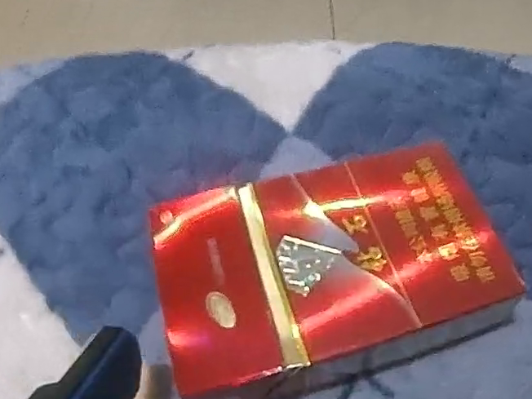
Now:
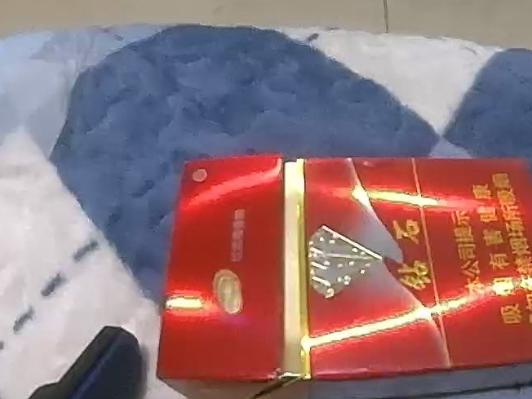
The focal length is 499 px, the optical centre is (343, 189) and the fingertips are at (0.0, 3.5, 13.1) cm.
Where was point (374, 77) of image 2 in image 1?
[235, 86]
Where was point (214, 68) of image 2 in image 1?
[100, 93]
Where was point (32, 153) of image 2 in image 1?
out of view
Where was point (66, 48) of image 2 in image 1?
out of view
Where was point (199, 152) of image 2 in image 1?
[81, 167]
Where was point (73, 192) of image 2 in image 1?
out of view
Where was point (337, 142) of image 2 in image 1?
[196, 146]
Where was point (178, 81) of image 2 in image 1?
[69, 107]
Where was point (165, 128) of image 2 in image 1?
[57, 149]
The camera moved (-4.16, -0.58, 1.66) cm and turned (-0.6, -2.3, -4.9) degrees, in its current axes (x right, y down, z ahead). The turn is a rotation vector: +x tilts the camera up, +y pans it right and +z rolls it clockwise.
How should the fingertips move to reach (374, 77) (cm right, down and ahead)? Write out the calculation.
Match in image 1: (235, 86)
Lens distortion: small
With the camera's turn undone = (235, 86) rotated by (0.6, 2.3, 4.9) degrees = (265, 73)
Parallax in x = 265 - 374 = -109 px
Pixels from centre = 265 - 343 = -78 px
Depth = (focal length × move right - pixels from centre × move ahead) / parallax = (499 × (-4.16) - (-78) × 1.66) / (-109) = (-2075.84 - (-129.48)) / (-109) = -1946.36 / (-109) = 17.9 cm
Right of the camera = (x - centre x) × depth / focal length = (374 - 343) × 17.9 / 499 = 1.1 cm
Down from the camera = (y - centre y) × depth / focal length = (77 - 189) × 17.9 / 499 = -4.0 cm
Offset = (right, down, depth) - fingertips = (1.1, -4.0, 17.9) - (0.0, 3.5, 13.1) = (1.1, -7.5, 4.8) cm
Between the fingers? no
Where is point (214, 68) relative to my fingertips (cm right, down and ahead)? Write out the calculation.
Match in image 1: (100, 93)
Lens distortion: too large to triangulate
Estimated depth ≈ 16.9 cm
Right of the camera ≈ -4.6 cm
Down from the camera ≈ -4.3 cm
Offset = (right, down, depth) - fingertips = (-4.6, -4.3, 16.9) - (0.0, 3.5, 13.1) = (-4.6, -7.8, 3.8) cm
Between the fingers? no
